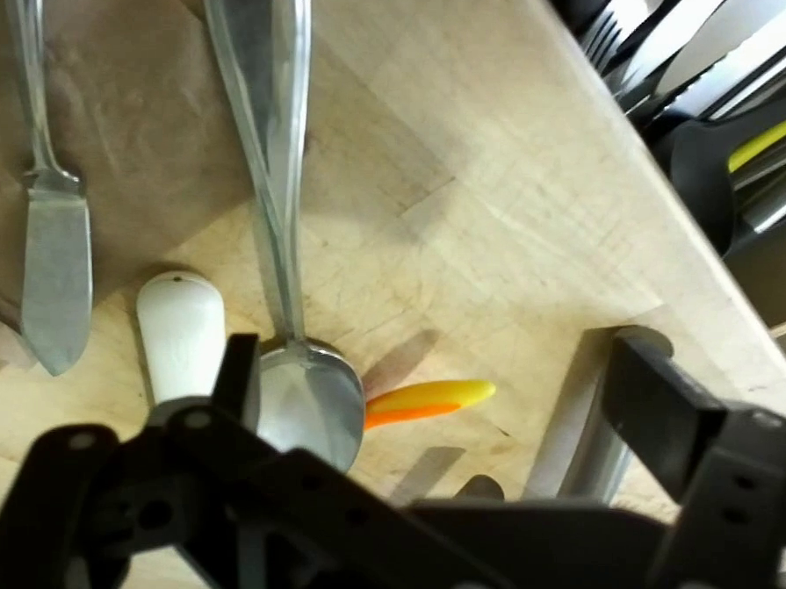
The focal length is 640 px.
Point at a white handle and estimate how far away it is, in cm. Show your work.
Location: (179, 334)
Opposite edges: (141, 342), (224, 328)
Span in pixels = √((224 - 141)² + (342 - 328)²) = 84 px
Real span ≈ 3.0 cm
Distance from the camera = focal length · real span / span in pixels = 640 · 3.0 / 84 = 22.9 cm
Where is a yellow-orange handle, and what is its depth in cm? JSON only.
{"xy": [430, 400], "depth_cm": 24.3}
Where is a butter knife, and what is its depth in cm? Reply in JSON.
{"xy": [56, 272], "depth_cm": 20.8}
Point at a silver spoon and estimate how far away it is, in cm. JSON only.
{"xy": [310, 405], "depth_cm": 25.7}
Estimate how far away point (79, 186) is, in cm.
19.2
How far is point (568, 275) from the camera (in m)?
0.229
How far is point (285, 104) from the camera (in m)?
0.173
